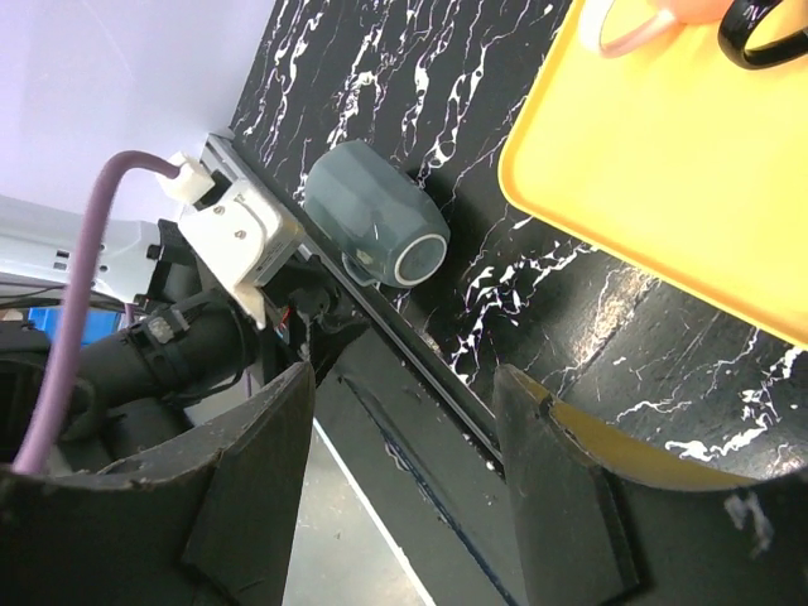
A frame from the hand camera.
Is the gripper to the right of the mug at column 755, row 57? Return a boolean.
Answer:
False
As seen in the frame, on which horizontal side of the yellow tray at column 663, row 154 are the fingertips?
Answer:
left
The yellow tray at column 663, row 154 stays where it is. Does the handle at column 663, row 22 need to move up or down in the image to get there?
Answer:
down
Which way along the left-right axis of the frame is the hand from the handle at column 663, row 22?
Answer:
left
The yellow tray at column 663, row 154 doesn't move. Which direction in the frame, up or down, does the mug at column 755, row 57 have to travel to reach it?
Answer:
down
